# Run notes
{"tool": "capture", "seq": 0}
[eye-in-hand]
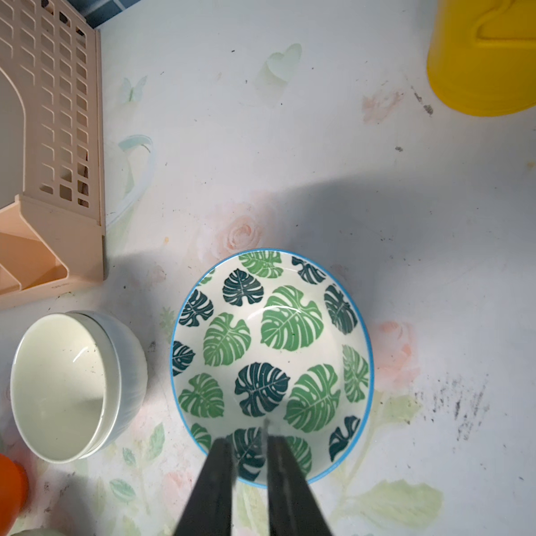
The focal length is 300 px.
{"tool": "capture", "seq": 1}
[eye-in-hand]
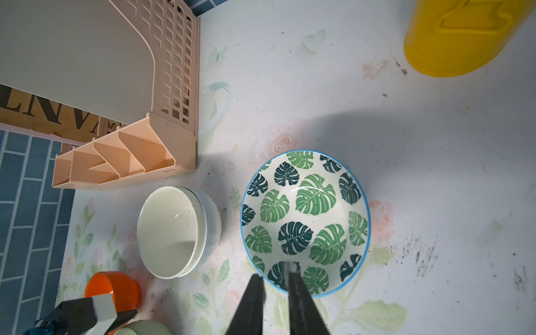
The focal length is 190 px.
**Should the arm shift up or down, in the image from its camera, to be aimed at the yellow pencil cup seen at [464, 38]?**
up

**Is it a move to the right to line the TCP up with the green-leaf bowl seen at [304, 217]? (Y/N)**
Y

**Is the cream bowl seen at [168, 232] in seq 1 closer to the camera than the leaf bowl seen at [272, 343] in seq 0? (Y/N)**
N

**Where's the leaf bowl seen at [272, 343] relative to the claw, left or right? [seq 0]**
right

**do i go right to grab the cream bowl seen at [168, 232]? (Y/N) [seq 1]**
N

